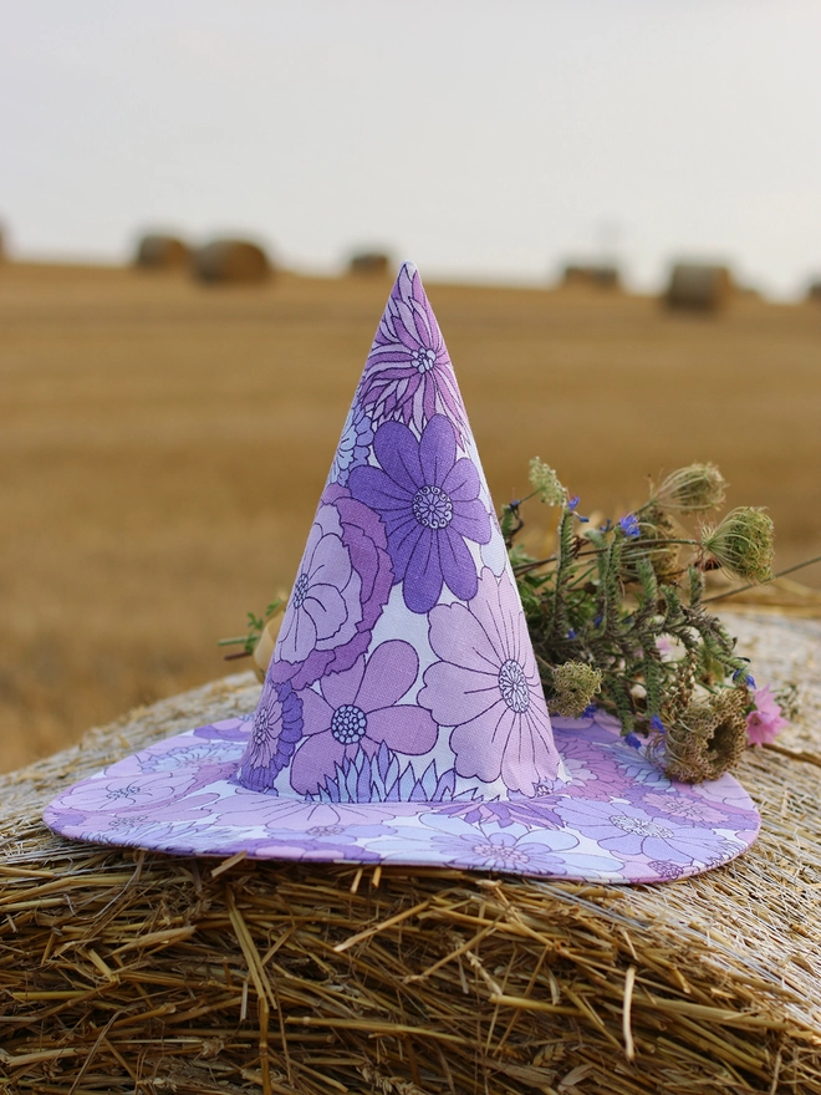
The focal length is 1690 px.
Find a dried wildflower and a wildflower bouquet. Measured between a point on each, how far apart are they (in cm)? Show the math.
Dried wildflower: pixel (705, 737), depth ≈ 93.6 cm
Wildflower bouquet: pixel (648, 620), depth ≈ 99.4 cm
Difference in the image plane ≈ 6.7 cm
Depth difference = 99.4 − 93.6 = 5.8 cm
Distance = √(difference in the image plane² + depth difference²) = √(6.7² + 5.8²) = 8.9 cm
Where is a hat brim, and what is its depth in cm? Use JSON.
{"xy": [422, 833], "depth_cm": 79.9}
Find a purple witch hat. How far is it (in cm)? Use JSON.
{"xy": [408, 687], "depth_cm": 85.1}
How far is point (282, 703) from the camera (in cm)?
87.6
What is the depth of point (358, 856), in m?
0.76
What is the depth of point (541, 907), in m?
0.77
